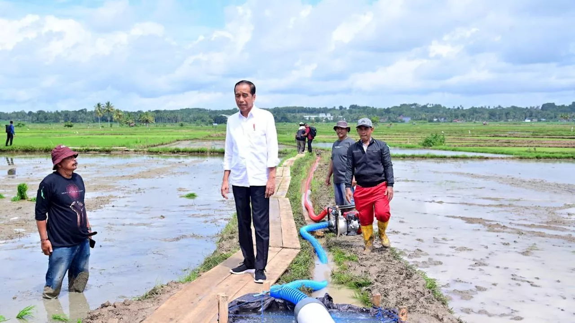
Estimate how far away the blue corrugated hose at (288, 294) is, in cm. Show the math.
Edge pixels: (270, 287), (304, 298)
Physical span ≈ 28.1 cm
Span in pixels = √((304 - 270)² + (298 - 287)²) = 36 px
Focal length ≈ 490 px
Distance from the camera = focal length × physical span / span in pixels = 490 × 28.1 / 36 = 382.5 cm
